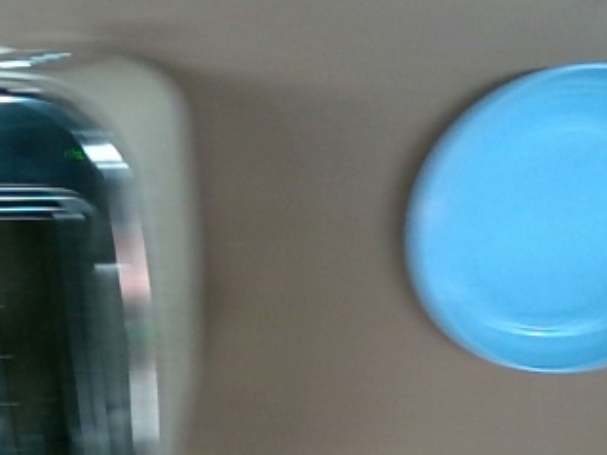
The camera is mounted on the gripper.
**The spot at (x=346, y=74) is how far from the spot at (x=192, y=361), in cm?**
20.7 cm

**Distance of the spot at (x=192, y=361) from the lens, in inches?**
18.9 in

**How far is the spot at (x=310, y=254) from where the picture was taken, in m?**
0.492 m

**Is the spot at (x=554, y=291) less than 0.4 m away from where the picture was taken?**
no

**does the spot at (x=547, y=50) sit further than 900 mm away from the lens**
no

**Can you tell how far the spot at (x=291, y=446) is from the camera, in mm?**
534 mm

